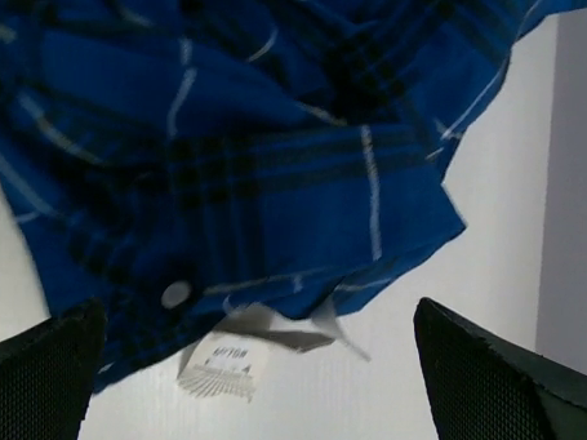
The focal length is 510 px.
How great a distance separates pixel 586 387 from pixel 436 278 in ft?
0.890

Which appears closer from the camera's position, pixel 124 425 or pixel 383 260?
pixel 383 260

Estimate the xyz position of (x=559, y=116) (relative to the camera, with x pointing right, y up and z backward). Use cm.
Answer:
(20.4, 7.9, -40.0)

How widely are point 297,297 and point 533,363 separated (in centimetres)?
13.5

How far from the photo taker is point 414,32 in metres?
0.238

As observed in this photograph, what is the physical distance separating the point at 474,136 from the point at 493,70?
4.43 inches

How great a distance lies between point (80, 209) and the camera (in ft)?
0.636

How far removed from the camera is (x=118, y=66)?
0.161 metres

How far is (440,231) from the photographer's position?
20.2cm

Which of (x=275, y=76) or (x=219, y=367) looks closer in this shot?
(x=275, y=76)

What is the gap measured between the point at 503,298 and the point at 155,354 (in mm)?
265

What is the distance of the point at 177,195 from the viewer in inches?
6.89

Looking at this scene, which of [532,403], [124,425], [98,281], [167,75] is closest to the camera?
[532,403]

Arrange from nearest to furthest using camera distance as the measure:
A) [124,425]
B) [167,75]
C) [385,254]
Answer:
[167,75] < [385,254] < [124,425]

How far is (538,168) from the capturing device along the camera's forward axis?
390 millimetres

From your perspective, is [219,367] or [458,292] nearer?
[219,367]

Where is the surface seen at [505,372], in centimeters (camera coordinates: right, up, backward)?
(3.9, -2.8, -9.5)

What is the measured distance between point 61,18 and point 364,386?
27.6 cm

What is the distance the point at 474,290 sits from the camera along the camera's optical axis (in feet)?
1.215

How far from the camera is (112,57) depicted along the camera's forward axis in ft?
0.524

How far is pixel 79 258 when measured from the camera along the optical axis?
21.7 centimetres

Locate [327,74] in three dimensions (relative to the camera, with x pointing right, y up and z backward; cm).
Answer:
(1.6, 7.2, -25.3)
